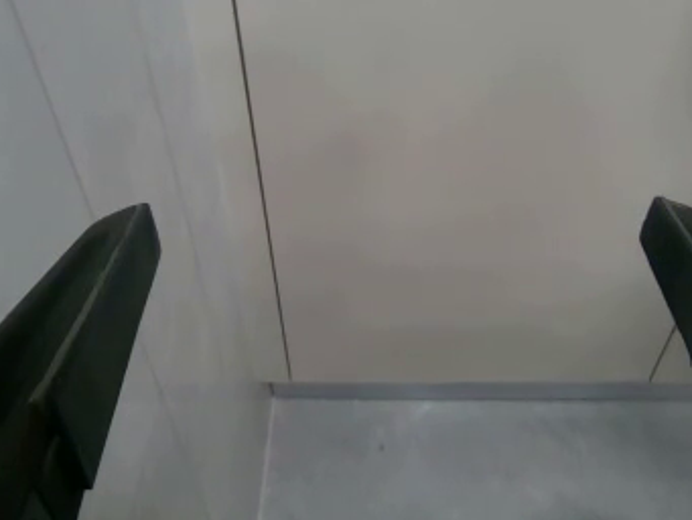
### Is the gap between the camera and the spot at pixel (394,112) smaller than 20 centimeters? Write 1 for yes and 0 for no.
0

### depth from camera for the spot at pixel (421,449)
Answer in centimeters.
Estimated at 80.4 centimeters.

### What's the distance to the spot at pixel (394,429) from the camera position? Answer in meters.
It's 0.821 meters away.

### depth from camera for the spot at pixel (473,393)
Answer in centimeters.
Its depth is about 85.1 centimeters.

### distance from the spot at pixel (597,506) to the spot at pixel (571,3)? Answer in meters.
About 0.555 meters apart.

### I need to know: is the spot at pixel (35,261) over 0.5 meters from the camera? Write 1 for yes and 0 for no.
0

